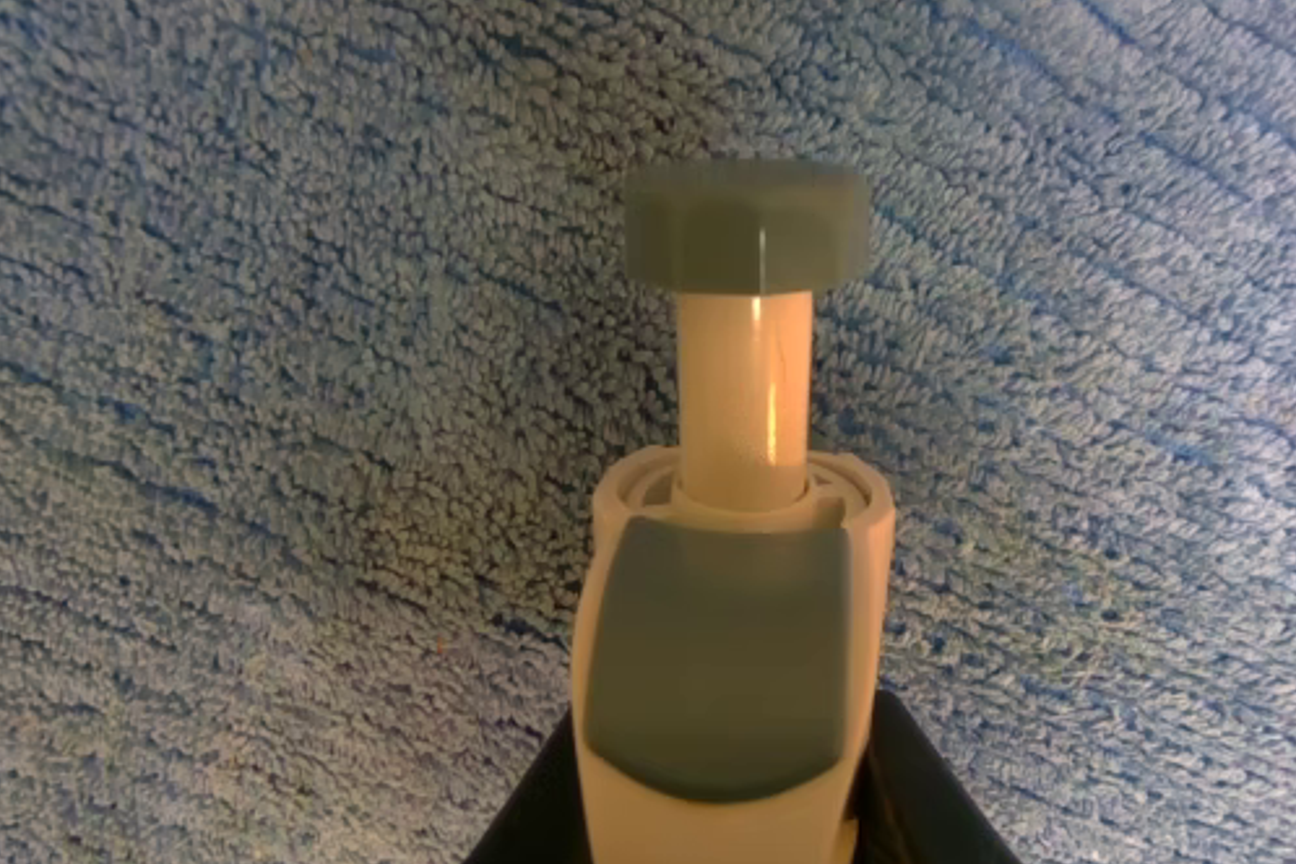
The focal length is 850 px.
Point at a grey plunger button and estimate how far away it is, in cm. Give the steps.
Position in the image: (748, 222)
Edges: (625, 229), (867, 229)
Apparent size = 867 - 625 = 242 px
Real size ~ 2.1 cm
Depth = focal length * real size / apparent size = 850 * 2.1 / 242 = 7.4 cm
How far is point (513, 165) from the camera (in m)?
0.096
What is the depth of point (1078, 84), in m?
0.096
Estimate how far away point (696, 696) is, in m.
0.066
